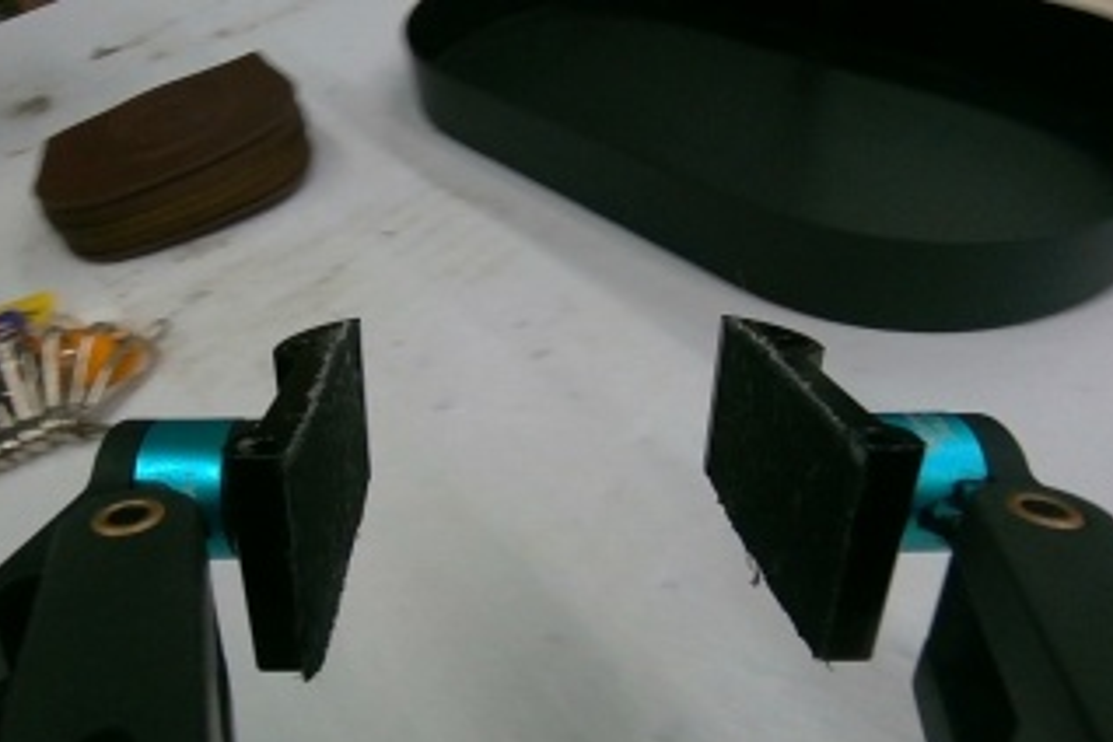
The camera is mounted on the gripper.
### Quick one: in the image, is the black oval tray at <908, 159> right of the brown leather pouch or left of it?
right

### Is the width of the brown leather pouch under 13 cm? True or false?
true

